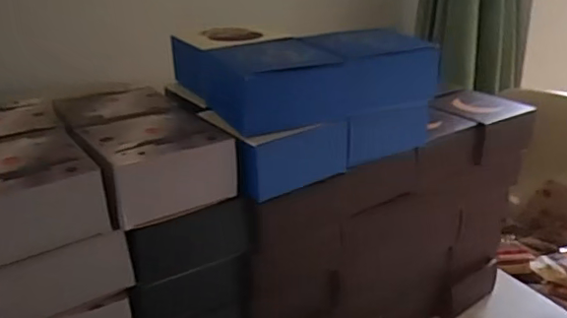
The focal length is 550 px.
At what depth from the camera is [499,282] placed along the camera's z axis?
2.135 feet

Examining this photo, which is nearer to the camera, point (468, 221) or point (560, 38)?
point (468, 221)

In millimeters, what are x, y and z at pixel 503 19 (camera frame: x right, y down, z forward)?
(534, -339, 1341)

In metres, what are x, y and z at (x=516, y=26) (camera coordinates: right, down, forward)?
(0.568, -0.324, 1.349)

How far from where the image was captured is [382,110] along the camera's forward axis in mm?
442

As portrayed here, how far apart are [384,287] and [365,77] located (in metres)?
0.224

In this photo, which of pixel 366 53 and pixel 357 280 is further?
pixel 357 280

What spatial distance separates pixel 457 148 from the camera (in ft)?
1.707

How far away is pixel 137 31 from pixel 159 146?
120.4 cm

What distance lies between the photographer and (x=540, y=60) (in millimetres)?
1377

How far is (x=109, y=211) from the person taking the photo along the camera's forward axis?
13.42 inches

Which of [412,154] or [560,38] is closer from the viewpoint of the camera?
[412,154]

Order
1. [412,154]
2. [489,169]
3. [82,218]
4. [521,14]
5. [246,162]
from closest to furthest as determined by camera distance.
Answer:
[82,218] → [246,162] → [412,154] → [489,169] → [521,14]

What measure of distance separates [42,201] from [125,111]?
0.120m

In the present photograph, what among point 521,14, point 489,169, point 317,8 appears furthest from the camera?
point 317,8

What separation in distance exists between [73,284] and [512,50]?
50.39 inches

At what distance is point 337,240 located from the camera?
0.468 m

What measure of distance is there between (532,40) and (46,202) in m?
1.326

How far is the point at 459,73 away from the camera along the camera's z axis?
1378 mm

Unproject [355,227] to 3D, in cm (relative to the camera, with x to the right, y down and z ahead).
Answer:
(6.3, 6.0, 48.0)

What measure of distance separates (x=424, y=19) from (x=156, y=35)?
2.363 ft

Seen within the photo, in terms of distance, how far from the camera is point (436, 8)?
1.377m

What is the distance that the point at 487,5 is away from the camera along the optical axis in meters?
1.334
